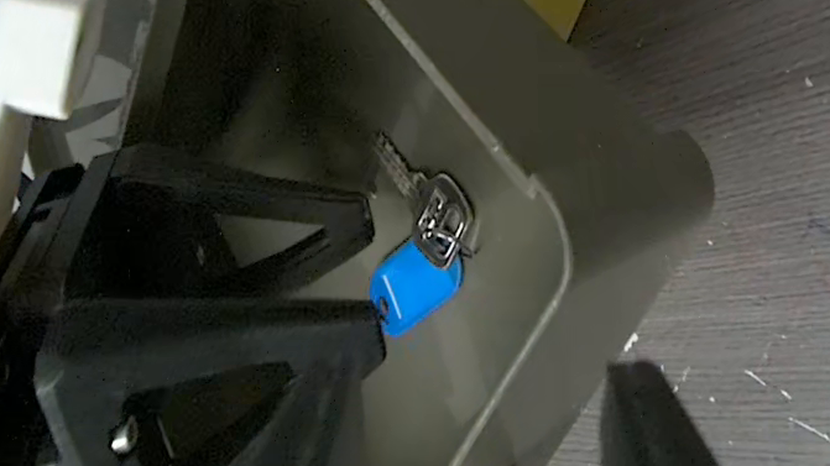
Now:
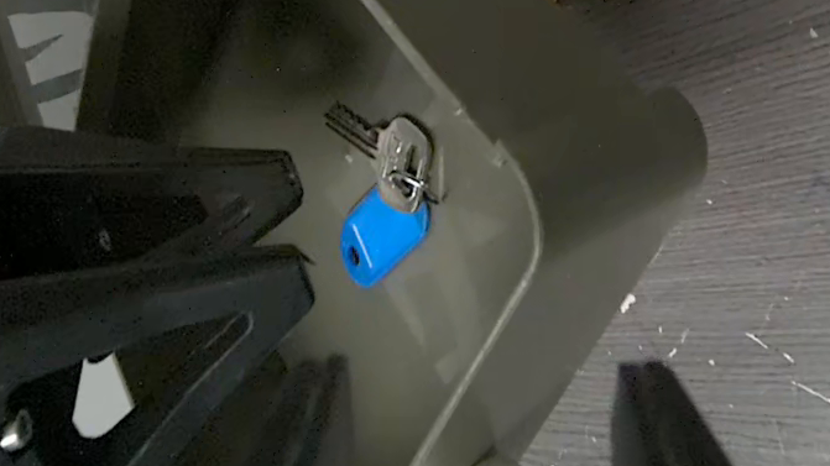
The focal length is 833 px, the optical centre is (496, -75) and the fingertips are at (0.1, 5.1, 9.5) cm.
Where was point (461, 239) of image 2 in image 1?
[482, 271]
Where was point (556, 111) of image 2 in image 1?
[580, 148]
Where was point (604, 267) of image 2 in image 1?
[616, 299]
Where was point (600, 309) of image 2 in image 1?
[610, 343]
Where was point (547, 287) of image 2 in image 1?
[571, 310]
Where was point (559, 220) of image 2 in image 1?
[587, 247]
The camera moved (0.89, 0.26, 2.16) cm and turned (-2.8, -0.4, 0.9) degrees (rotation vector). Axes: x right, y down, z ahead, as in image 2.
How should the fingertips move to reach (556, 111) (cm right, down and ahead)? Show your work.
Same point in image 1: (580, 148)
Lens distortion: small
Without the rotation = (580, 148) rotated by (2.8, 0.4, -0.9) degrees = (588, 104)
Parallax in x = 588 - 556 = 32 px
Pixels from centre = 588 - 496 = 92 px
Depth = (focal length * move right - pixels from centre * move ahead) / parallax = (833 * 0.89 - 92 * 2.16) / 32 = (741.37 - 198.72) / 32 = 542.65 / 32 = 17.0 cm
Right of the camera ~ 1.2 cm
Down from the camera ~ 3.5 cm
Offset = (right, down, depth) - fingertips = (1.2, 3.5, 17.0) - (0.1, 5.1, 9.5) = (1.1, -1.6, 7.5) cm
Between the fingers? no
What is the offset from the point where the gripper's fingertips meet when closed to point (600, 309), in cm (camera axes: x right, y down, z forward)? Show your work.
Same point in image 1: (610, 343)
Lens distortion: small, but non-square pixels can throw off triangulation
Depth ~ 18.0 cm
Right of the camera ~ 2.3 cm
Down from the camera ~ 7.8 cm
Offset = (right, down, depth) - fingertips = (2.3, 7.8, 18.0) - (0.1, 5.1, 9.5) = (2.2, 2.7, 8.5) cm
Between the fingers? no
